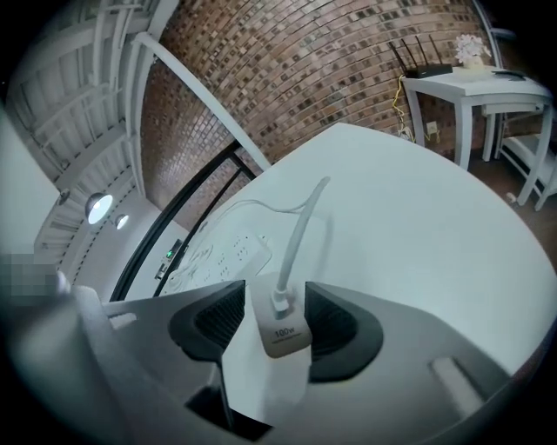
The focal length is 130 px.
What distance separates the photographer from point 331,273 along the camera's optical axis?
0.380ft

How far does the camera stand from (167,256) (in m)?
3.743

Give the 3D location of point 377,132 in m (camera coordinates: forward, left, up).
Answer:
(0.197, -0.200, 0.173)

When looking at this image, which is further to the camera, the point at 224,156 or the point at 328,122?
the point at 224,156

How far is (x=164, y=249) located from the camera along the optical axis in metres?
3.691

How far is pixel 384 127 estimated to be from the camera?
0.636m

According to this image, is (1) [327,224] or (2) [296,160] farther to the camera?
(2) [296,160]

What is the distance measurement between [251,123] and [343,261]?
3.991 ft

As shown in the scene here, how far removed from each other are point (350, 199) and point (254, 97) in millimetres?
1105

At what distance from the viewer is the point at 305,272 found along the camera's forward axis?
13.4 centimetres

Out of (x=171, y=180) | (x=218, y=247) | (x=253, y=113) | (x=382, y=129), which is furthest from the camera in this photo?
(x=171, y=180)

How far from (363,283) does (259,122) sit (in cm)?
120.3

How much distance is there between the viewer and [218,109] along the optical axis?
77.7 cm

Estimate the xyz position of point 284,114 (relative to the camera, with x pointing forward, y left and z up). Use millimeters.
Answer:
(823, -50, 776)

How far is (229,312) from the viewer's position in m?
0.071

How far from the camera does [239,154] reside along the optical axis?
1239 mm

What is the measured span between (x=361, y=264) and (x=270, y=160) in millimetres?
1264

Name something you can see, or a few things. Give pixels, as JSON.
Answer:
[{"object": "white cable", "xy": [300, 235]}, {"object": "unplugged charger", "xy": [282, 333]}]
